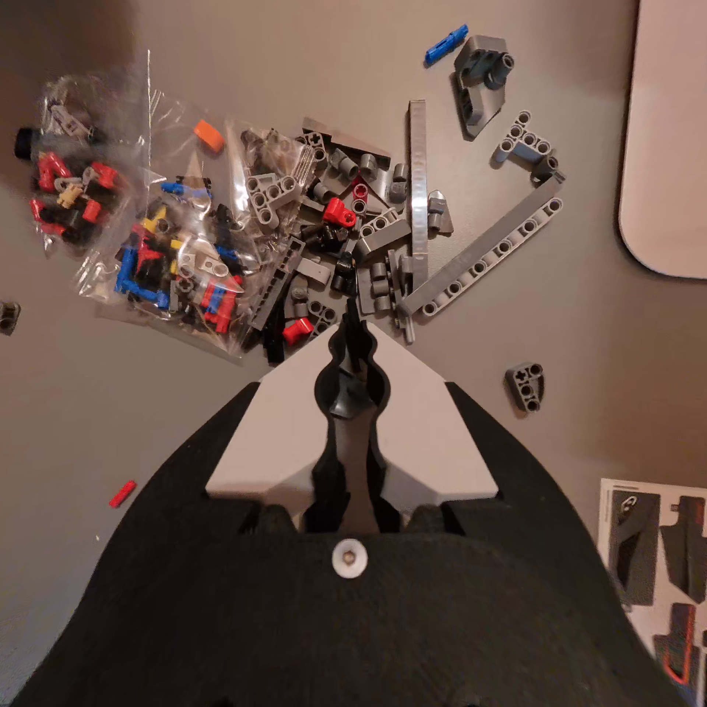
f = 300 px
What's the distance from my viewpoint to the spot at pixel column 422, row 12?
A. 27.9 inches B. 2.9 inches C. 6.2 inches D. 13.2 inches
C.

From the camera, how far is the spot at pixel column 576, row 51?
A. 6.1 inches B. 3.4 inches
A.

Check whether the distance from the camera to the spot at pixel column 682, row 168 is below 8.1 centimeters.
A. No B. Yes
A.

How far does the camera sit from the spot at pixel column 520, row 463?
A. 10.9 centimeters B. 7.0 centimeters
B.

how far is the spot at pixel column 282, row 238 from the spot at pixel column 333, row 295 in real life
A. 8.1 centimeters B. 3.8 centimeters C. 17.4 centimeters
B.

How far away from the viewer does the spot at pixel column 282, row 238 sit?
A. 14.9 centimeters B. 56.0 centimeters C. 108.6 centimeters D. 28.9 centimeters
A.

